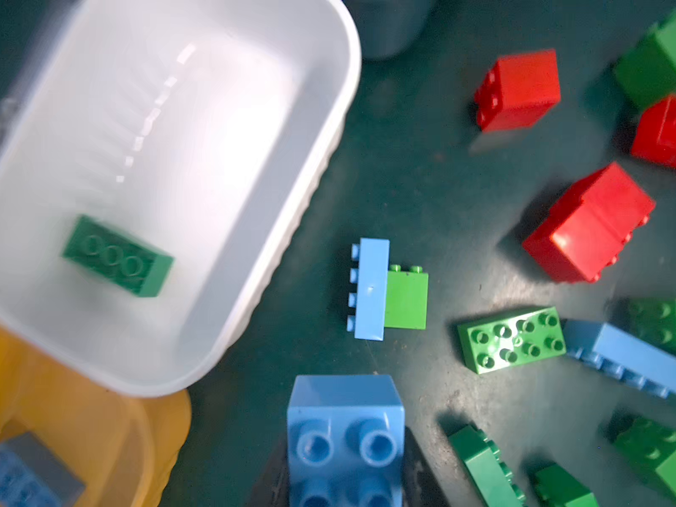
How far back from the lens is the spot at pixel (75, 50) (centimeters)?
17.8

Hey, which is nearer the camera, the spot at pixel (616, 205) or the spot at pixel (181, 156)?
spot at pixel (616, 205)

Please compute the straight-line distance between the spot at pixel (665, 239) and the spot at pixel (181, 156). I need it in centimeters.
37.7

